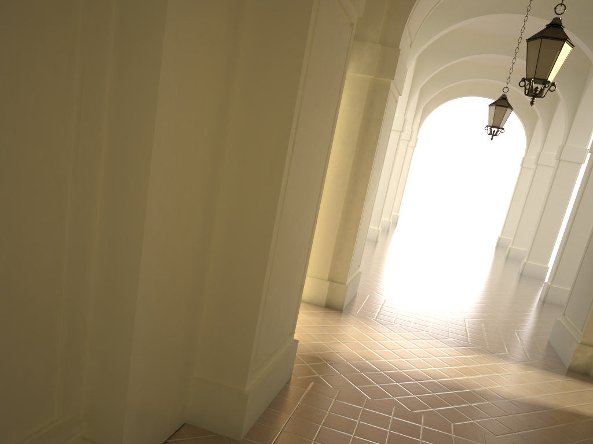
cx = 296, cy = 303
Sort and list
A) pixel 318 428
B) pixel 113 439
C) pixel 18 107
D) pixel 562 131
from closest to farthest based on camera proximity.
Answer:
pixel 18 107 < pixel 113 439 < pixel 318 428 < pixel 562 131

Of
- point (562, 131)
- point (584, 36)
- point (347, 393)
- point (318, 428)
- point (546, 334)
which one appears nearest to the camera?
point (318, 428)

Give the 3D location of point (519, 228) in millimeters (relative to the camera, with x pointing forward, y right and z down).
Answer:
(19228, 8442, -2815)

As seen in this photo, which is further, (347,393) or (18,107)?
(347,393)

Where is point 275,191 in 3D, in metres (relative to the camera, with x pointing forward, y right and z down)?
(3.65, -0.15, -0.80)

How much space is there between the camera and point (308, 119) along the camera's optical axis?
12.7ft

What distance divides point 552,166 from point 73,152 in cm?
1938

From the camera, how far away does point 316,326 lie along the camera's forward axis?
7.30 metres

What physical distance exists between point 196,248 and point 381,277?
8.32 metres

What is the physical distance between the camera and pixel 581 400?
6483mm

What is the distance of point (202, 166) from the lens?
338 cm

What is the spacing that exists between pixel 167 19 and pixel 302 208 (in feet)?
6.56

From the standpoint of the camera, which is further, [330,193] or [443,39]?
[443,39]

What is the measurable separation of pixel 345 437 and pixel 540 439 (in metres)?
2.20

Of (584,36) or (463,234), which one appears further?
(463,234)

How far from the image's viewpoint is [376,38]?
7.26 meters

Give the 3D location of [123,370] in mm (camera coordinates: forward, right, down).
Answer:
(3146, -1076, 423)

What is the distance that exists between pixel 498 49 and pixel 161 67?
15.2 meters

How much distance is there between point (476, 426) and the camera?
5.21 meters

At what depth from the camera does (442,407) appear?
18.0 ft

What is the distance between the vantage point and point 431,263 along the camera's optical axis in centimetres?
1479

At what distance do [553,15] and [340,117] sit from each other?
6.95 metres

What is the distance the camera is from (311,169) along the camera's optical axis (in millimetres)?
4311
